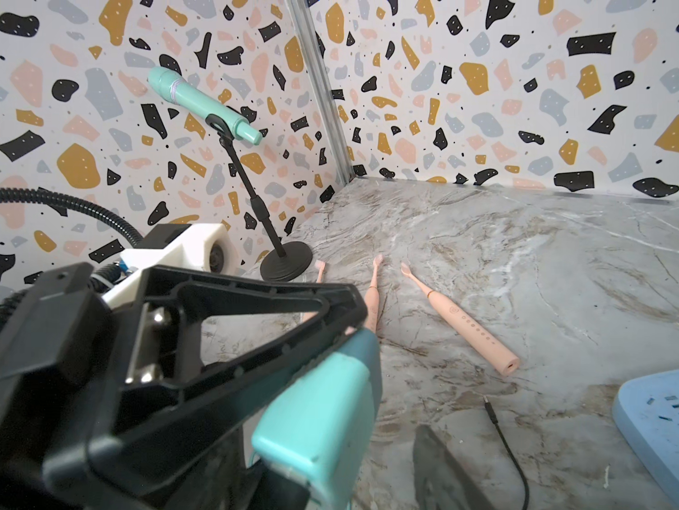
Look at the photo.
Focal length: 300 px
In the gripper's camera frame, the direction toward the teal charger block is up.
